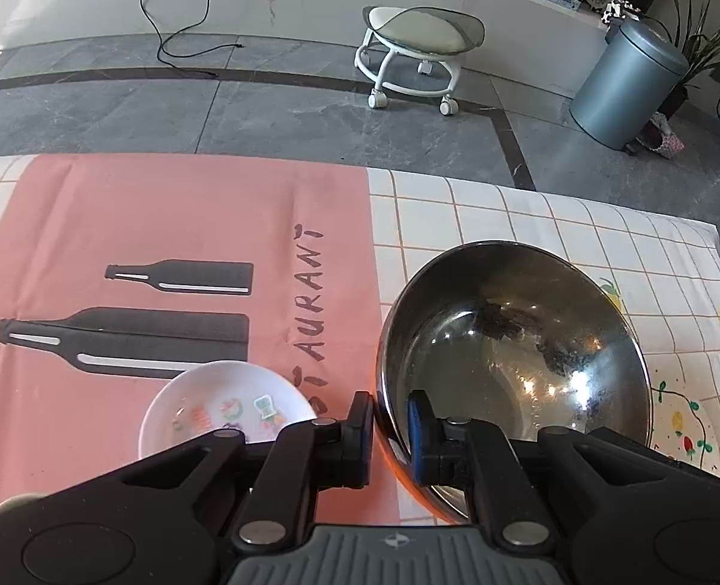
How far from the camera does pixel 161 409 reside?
0.734ft

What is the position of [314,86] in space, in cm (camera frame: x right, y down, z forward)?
(-11.9, -51.2, 103.6)

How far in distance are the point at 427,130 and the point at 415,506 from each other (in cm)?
95.5

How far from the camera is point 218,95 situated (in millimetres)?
963

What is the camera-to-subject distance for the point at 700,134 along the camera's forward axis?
1.530m

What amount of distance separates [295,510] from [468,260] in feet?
0.467

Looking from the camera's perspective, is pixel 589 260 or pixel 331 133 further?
pixel 331 133

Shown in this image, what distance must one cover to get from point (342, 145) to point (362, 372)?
772mm

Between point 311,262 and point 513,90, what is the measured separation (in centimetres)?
122.3

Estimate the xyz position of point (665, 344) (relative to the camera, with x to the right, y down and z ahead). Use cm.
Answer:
(26.5, 4.5, 32.3)

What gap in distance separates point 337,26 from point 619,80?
834 millimetres

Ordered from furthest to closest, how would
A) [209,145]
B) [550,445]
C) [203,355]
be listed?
[209,145] > [203,355] > [550,445]

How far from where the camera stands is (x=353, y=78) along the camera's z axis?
3.568ft

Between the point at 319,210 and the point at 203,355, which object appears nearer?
the point at 203,355

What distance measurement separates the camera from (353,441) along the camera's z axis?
0.341ft

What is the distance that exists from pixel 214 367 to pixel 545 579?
0.218 m

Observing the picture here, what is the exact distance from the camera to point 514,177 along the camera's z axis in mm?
1009

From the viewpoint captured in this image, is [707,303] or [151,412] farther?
[707,303]

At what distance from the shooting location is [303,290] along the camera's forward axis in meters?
0.283

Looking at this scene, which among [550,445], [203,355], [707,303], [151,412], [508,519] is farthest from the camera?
[707,303]

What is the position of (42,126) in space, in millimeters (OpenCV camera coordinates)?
(-772, -395, 824)

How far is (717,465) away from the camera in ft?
0.870

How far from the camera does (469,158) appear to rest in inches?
39.53
